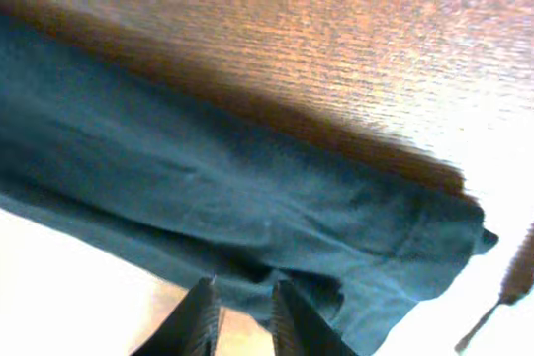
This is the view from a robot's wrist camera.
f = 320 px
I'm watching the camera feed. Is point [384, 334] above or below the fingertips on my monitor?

below

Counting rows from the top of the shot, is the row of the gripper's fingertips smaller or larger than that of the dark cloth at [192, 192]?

larger

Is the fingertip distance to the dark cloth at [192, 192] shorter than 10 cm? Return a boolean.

true

